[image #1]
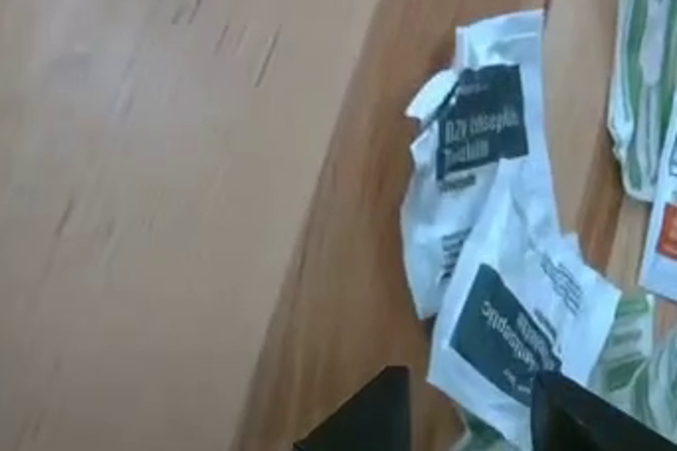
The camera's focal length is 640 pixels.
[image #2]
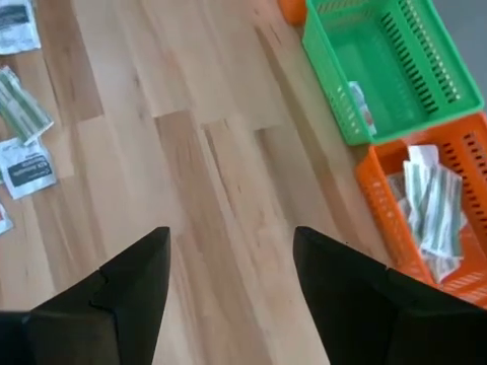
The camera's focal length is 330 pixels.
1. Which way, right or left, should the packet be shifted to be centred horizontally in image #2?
right
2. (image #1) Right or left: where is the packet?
right
